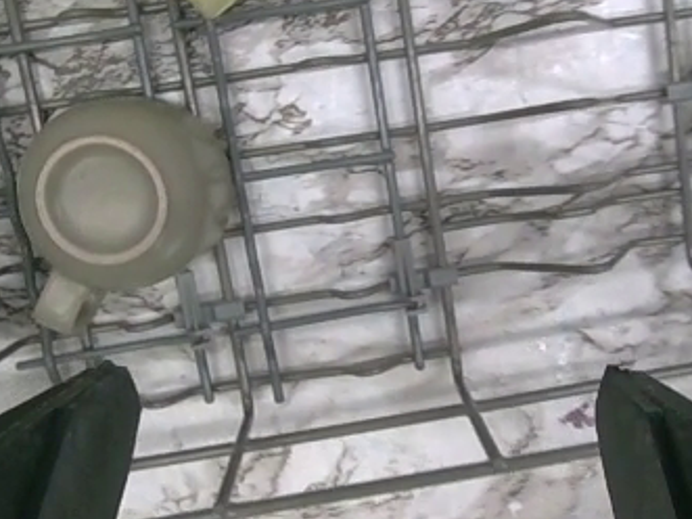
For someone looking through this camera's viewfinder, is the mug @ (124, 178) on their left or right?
left

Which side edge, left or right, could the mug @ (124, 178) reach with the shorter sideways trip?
left

